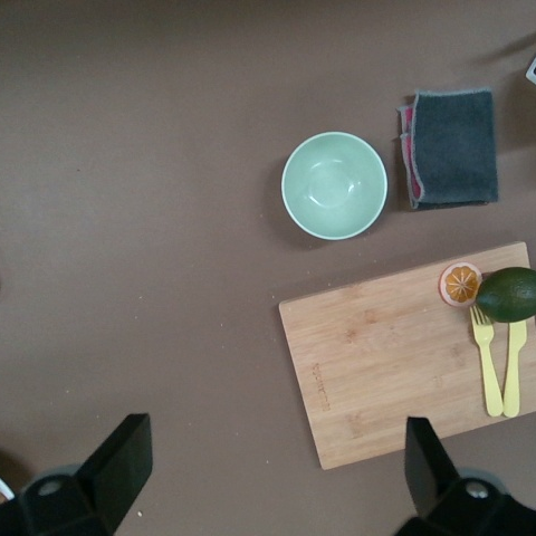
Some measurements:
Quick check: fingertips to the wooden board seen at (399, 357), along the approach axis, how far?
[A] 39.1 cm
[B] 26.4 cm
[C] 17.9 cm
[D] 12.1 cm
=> A
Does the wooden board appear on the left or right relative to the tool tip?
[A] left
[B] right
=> B
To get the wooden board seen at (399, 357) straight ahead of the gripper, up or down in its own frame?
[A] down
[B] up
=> A
